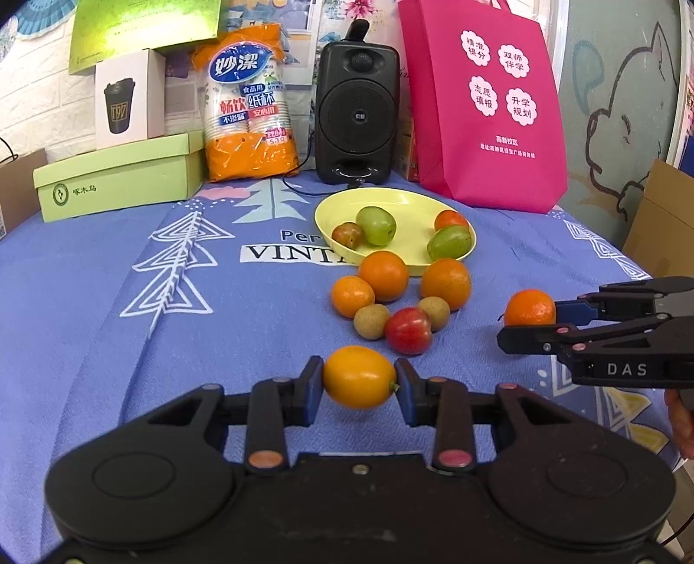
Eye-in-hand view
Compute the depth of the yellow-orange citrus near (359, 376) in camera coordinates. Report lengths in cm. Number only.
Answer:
13.2
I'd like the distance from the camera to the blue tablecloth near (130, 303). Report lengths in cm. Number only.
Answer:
21.7
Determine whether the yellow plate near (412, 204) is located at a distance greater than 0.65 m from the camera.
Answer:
No
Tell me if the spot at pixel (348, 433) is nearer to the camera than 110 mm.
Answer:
No
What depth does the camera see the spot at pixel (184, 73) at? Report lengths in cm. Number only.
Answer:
41.1
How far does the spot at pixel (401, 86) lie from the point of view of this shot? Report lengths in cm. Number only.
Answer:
51.8
